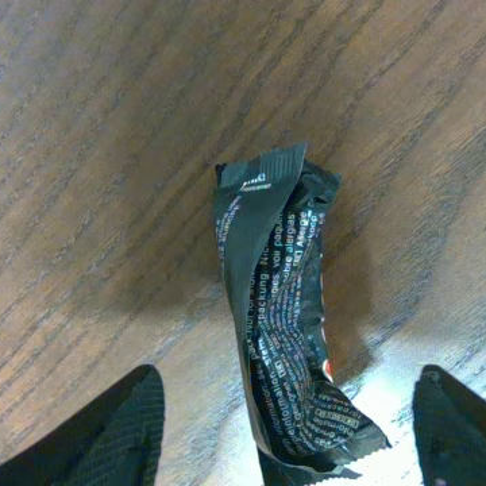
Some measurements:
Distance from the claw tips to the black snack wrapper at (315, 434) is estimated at 1 centimeter.
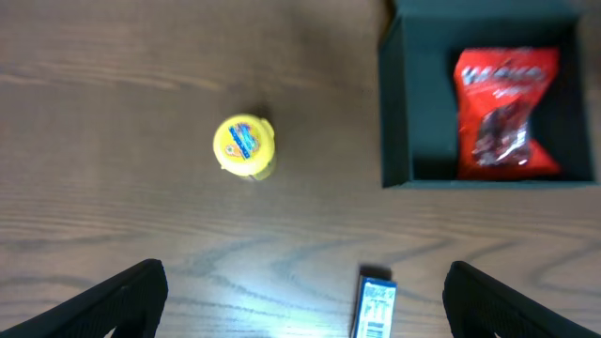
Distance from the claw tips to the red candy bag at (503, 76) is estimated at 37 centimeters.
